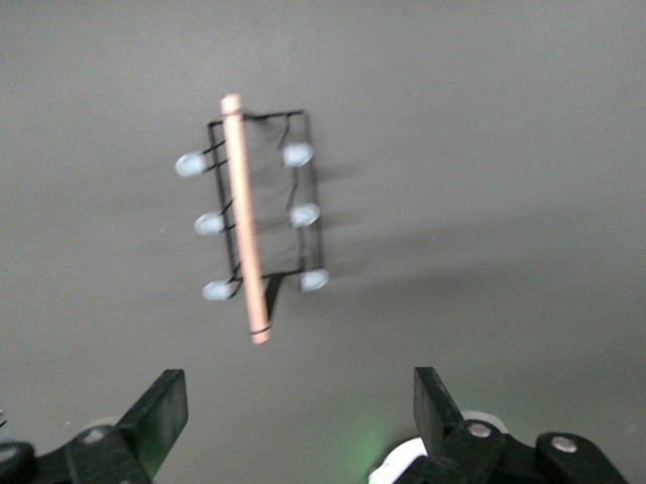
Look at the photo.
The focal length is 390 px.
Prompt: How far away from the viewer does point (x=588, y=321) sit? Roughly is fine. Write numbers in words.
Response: sixty-one centimetres

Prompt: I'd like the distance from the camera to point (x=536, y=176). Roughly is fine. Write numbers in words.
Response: fifty-five centimetres

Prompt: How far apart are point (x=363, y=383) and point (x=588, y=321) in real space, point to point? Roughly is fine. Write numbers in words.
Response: thirty-seven centimetres

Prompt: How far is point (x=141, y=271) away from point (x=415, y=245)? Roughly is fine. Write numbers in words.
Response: forty centimetres

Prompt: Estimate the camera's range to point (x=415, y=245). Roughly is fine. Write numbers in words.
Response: fifty-seven centimetres

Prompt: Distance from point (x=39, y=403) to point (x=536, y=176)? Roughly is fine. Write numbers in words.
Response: eighty-four centimetres

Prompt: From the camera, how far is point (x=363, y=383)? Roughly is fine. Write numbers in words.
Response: sixty-three centimetres

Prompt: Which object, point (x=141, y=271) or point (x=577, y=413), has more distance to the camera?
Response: point (x=577, y=413)

